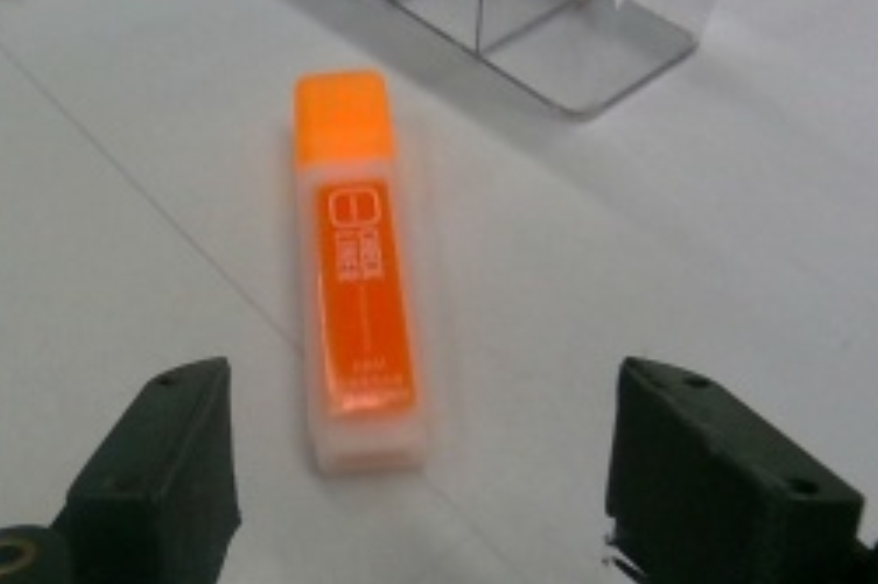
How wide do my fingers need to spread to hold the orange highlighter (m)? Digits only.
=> 0.024
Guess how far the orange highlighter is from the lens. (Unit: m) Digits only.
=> 0.159
